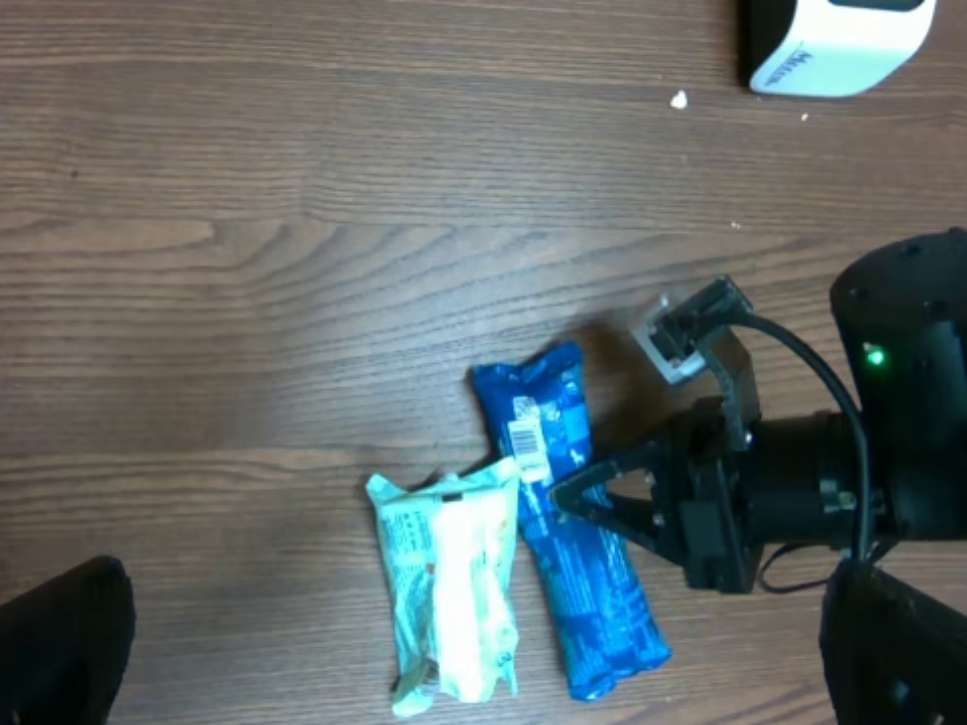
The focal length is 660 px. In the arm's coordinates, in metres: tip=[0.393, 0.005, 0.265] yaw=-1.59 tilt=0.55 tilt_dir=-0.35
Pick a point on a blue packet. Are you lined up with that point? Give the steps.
Blue packet: at (530, 393)
Where the gripper would land: (367, 455)
Gap right in the image ≈ 0.084 m
Gap up in the image ≈ 0.036 m
Image right, in the arm's axes = (cos(yaw), sin(yaw)) = (cos(-1.59), sin(-1.59)) = (-0.019, -1.000)
Image up, in the arm's axes = (-sin(yaw), cos(yaw)) = (1.000, -0.019)
Move = gap right × image right + gap up × image up = 0.084 × (-0.019, -1.000) + 0.036 × (1.000, -0.019) = (0.034, -0.085) m
New position = tip + move = (0.393, 0.005) + (0.034, -0.085) = (0.427, -0.080) m
Distance to move = √(0.034² + (-0.085)²) = 0.092 m
Lined up (within 0.02 m)? 0.092 ≥ 0.02, so no
